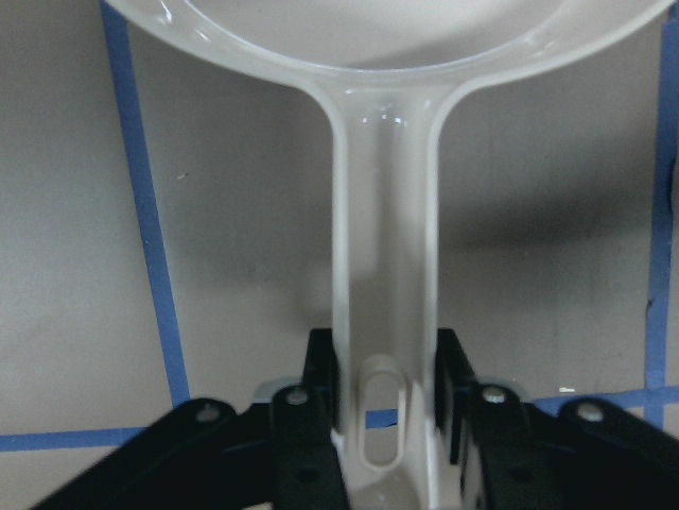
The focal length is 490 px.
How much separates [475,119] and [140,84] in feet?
0.502

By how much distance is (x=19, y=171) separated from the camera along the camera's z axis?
0.747ft

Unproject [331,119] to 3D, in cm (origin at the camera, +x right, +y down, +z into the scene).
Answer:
(-0.4, -3.9, 14.3)

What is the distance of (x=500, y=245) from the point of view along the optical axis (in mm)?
232

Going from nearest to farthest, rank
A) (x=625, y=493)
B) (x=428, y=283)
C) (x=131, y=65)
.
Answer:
(x=625, y=493) → (x=428, y=283) → (x=131, y=65)

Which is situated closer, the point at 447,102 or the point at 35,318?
the point at 447,102

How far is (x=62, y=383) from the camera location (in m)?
0.243

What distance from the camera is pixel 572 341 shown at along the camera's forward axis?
0.239 metres

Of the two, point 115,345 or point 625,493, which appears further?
point 115,345

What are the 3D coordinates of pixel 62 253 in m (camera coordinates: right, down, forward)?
(-0.135, 0.000, 0.234)

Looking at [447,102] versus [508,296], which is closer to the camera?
[447,102]

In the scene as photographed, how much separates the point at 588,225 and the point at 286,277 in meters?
0.145

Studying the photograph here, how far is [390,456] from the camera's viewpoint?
16.3cm

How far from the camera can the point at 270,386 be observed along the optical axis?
11.5 cm

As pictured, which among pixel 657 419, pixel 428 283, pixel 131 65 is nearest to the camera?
pixel 428 283

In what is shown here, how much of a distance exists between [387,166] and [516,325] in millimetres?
126

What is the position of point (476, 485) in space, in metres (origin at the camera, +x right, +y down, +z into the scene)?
(0.024, 0.042, 0.088)

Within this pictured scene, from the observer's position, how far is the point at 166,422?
98 millimetres

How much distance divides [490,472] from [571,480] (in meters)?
0.031

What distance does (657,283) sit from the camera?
0.771 ft

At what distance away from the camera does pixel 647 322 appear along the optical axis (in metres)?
0.238

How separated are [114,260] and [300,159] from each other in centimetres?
10.2

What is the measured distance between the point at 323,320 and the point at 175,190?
93 millimetres
